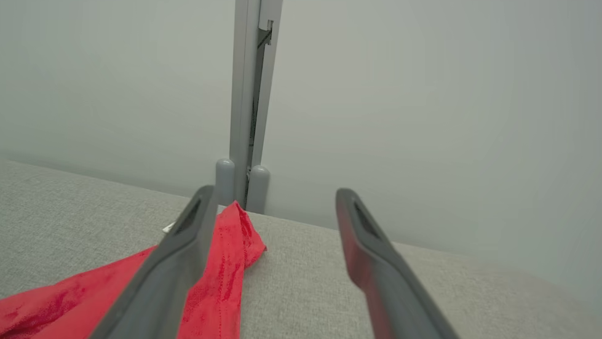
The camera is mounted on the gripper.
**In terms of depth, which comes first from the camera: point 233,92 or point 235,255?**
It's point 235,255.

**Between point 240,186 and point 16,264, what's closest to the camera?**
The closer one is point 16,264.

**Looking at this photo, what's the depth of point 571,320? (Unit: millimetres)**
Close to 296 mm.

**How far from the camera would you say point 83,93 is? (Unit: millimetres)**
Point 83,93 sits about 519 mm away.

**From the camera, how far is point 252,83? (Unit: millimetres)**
Maybe 488 mm.

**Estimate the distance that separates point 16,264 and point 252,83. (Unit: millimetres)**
About 377 mm, straight-line.

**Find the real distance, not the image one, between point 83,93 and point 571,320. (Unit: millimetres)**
Around 755 mm.

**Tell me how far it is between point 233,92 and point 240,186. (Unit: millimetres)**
About 188 mm, straight-line.

